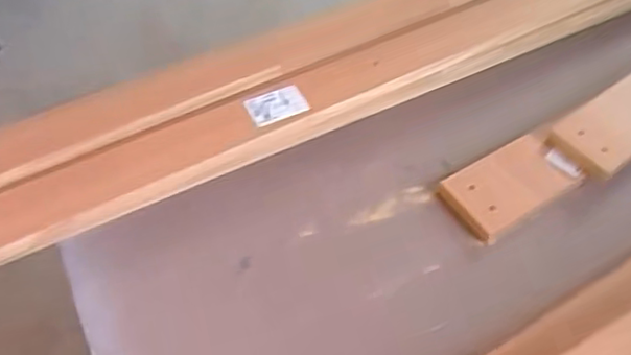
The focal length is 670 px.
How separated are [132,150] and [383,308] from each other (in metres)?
0.288

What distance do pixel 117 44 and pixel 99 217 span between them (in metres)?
1.360

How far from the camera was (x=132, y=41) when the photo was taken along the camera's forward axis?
75.35 inches

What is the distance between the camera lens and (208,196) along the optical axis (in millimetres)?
719

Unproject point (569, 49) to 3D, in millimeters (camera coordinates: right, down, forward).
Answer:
(351, -176, 904)

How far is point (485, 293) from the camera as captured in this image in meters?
0.656

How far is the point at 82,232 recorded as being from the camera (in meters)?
0.666

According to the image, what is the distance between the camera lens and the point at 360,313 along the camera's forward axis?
65.2cm

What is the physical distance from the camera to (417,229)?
704 millimetres

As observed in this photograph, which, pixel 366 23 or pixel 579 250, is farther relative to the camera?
pixel 366 23

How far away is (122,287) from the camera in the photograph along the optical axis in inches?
25.55

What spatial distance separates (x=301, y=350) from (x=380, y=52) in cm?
34.1

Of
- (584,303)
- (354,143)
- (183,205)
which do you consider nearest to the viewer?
(584,303)

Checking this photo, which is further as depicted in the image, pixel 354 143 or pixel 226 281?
pixel 354 143

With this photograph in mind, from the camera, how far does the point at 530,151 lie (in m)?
0.754

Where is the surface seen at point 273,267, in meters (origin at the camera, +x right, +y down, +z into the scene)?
(-0.041, 0.089, 0.678)

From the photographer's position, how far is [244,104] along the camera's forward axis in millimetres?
692

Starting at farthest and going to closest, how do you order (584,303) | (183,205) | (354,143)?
(354,143), (183,205), (584,303)

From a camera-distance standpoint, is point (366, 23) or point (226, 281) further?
point (366, 23)

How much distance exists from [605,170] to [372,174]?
258 millimetres

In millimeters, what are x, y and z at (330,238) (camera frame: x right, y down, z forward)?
(16, 62, 698)

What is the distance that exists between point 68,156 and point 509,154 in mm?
467

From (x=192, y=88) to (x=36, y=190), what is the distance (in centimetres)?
18.0
